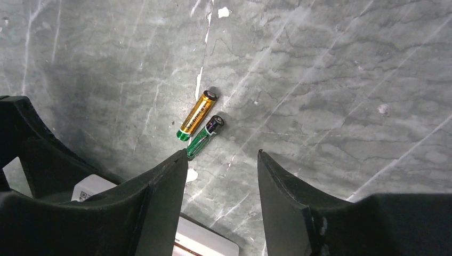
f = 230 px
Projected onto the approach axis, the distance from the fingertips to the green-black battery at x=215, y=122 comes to 1.0 in.
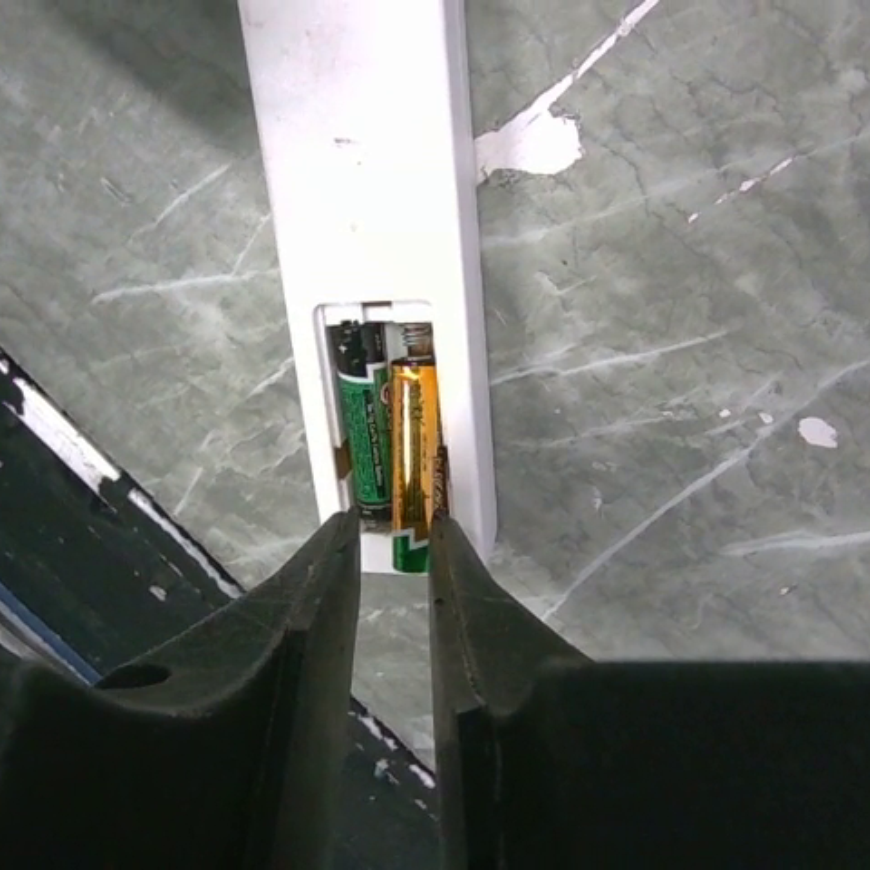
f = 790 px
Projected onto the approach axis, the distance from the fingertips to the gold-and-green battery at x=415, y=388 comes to 0.9 in.
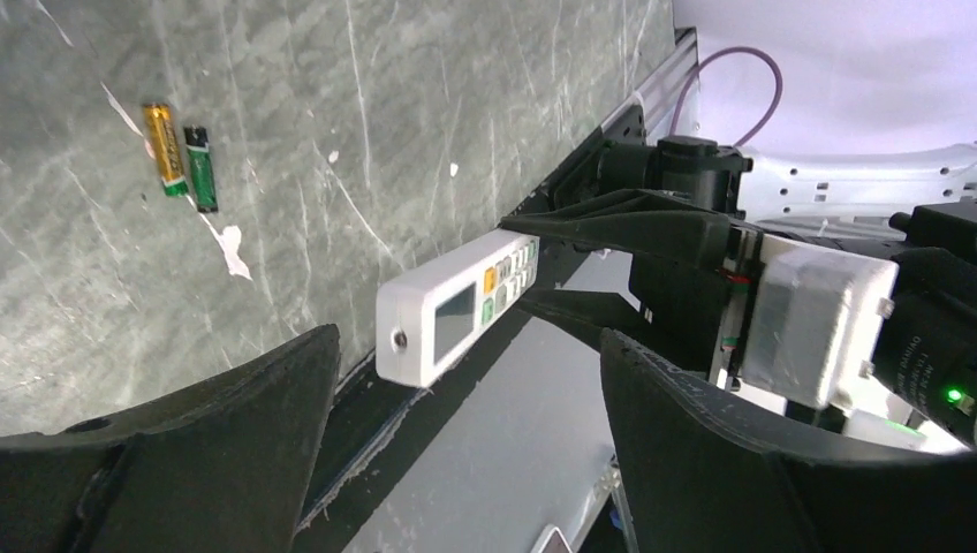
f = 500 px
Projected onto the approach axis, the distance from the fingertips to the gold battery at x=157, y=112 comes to 4.8 in.
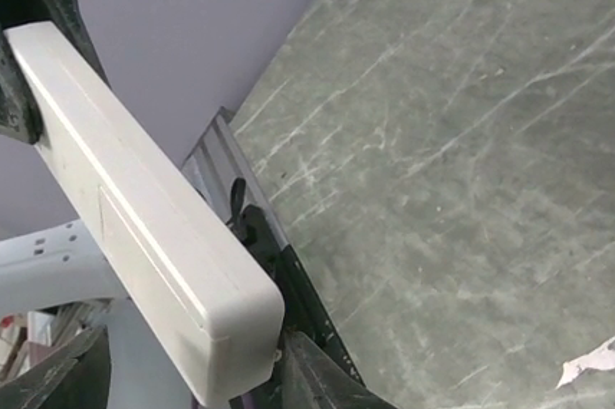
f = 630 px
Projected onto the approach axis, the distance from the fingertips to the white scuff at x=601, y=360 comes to 3.2 in.
